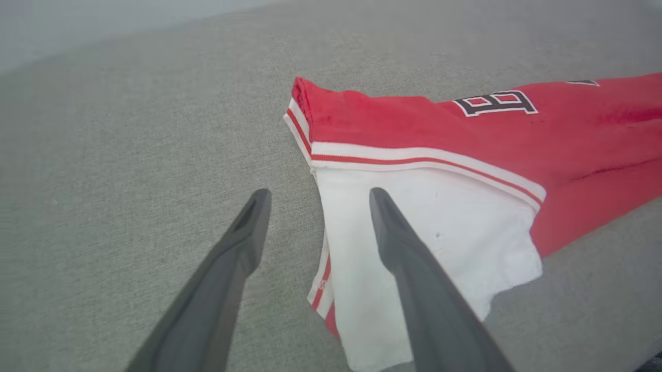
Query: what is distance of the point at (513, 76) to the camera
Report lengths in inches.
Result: Estimated at 10.0 in.
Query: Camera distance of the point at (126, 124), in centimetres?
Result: Looks like 22.2 cm.
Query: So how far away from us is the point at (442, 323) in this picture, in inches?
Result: The point at (442, 323) sits about 2.3 in away.
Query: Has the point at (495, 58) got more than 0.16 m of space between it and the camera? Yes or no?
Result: yes
